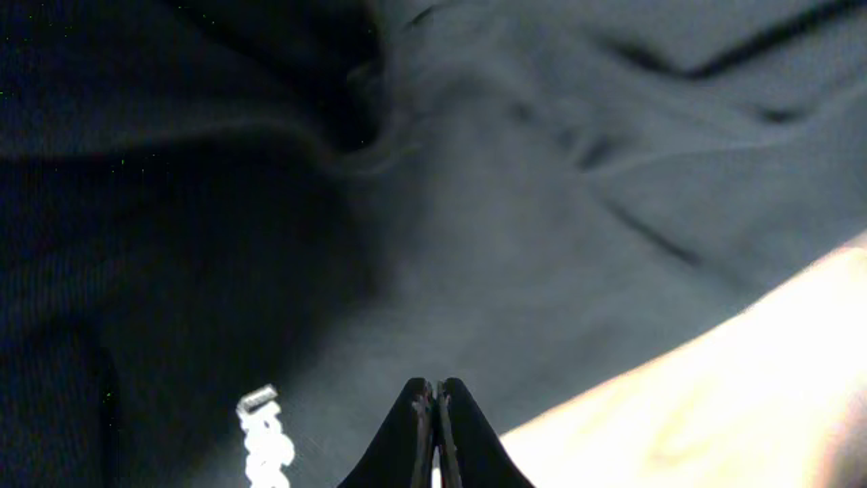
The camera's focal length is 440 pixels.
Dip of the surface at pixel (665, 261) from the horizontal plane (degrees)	6 degrees
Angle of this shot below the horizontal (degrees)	64 degrees
